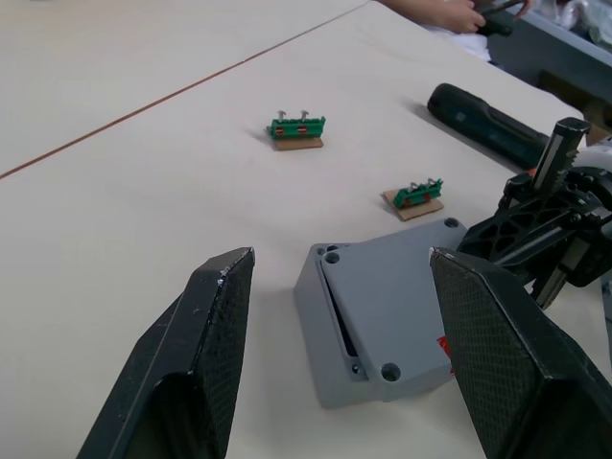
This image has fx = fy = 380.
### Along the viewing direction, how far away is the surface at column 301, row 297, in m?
Roughly 0.208 metres from the viewpoint.

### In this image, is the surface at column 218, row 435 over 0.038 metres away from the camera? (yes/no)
Yes

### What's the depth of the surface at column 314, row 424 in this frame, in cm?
It's about 18.0 centimetres away.

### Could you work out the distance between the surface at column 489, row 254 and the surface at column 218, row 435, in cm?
Somewhere around 14.6 centimetres.

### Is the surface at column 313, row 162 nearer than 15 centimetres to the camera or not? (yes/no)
No

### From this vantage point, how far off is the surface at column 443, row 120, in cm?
Depth: 40.9 centimetres.

